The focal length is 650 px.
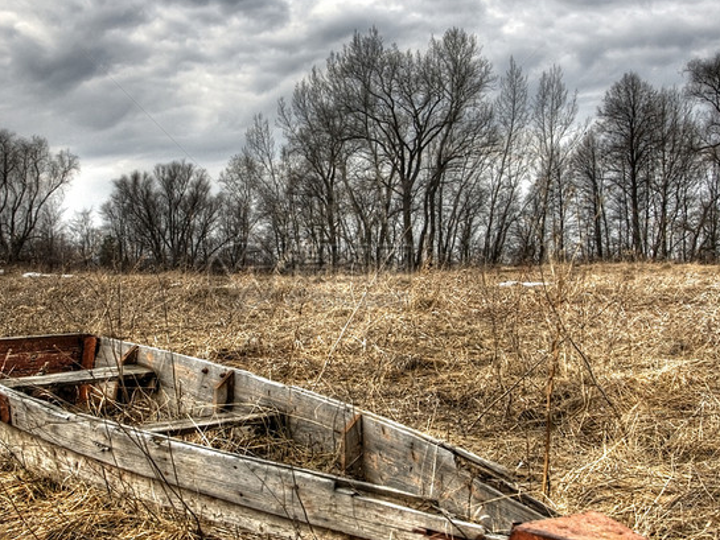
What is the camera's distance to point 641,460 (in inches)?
168

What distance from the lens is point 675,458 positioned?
169 inches

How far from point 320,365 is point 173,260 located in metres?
10.9

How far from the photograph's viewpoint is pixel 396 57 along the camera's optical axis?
36182 mm

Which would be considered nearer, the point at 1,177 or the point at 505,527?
the point at 505,527

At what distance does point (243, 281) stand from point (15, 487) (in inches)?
313

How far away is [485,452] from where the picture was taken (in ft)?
14.7

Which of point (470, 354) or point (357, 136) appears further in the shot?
point (357, 136)

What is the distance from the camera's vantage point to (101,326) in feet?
26.1

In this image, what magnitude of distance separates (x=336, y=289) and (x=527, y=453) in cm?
679

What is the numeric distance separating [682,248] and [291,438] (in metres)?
32.4

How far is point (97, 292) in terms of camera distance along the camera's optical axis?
9.86 metres

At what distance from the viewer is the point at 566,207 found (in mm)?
4110

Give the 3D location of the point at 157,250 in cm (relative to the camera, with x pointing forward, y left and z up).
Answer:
(1426, 451, 44)

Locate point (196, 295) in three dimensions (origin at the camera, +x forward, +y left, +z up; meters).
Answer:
(11.31, 2.89, -0.44)

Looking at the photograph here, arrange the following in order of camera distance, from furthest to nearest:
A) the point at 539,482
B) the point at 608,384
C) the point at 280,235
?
the point at 280,235
the point at 608,384
the point at 539,482

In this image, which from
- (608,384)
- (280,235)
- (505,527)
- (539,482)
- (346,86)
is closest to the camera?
(505,527)

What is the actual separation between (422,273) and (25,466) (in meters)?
7.49

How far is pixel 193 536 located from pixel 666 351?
5745 millimetres

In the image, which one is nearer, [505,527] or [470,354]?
[505,527]

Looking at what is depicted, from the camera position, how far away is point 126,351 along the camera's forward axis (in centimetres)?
526

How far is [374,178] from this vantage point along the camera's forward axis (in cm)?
3566

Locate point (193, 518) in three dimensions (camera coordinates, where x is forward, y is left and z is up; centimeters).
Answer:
(300, 78, -116)
